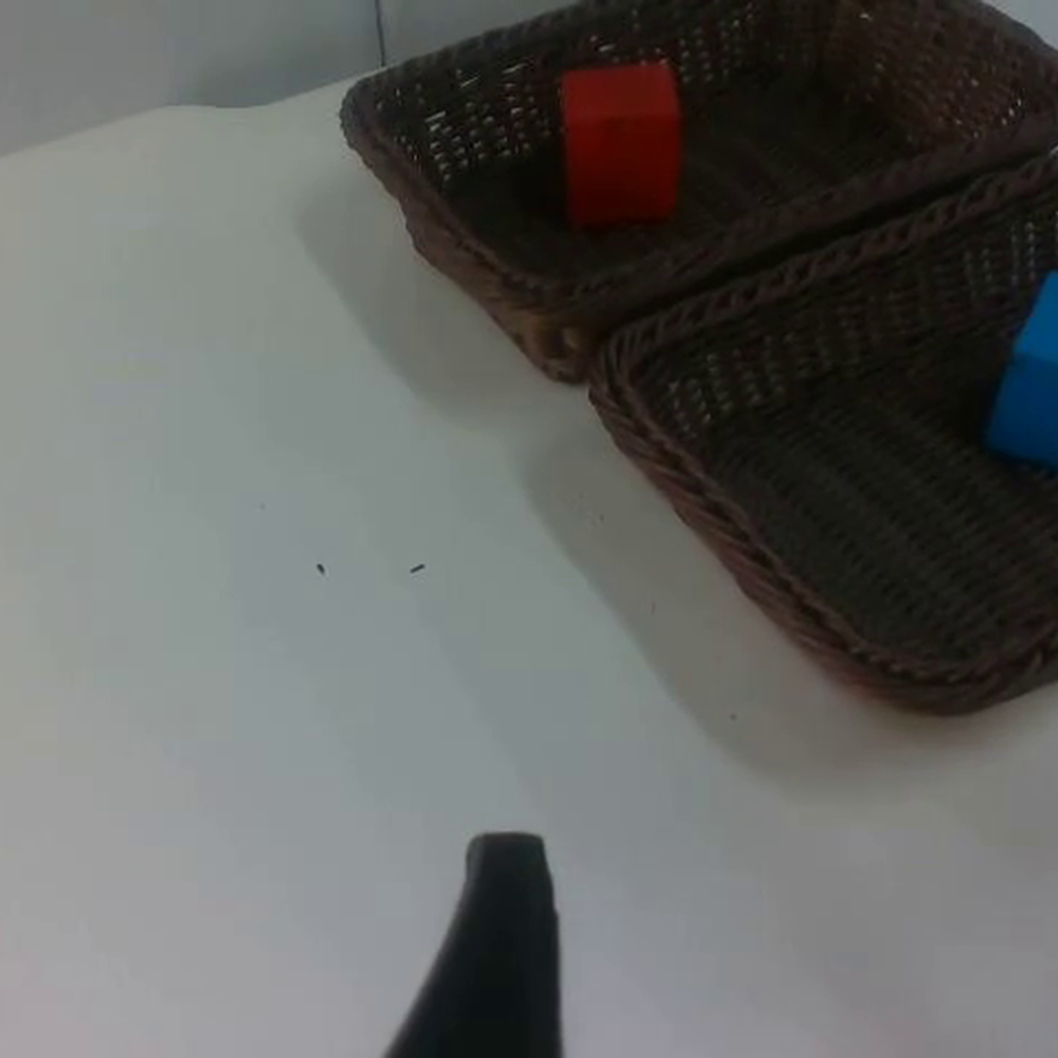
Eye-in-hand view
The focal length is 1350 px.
Q1. How much jaw opening does the red cube at (618,109) require, in centimetres? Round it.
A1. 5

Q2. Tell me the distance from the viewpoint to the red cube at (618,109). Answer in centimetres. Round it.
A2. 58

Q3. What distance is the blue cube at (1054,413) from the camera at, in centimetres? Round it.
A3. 49

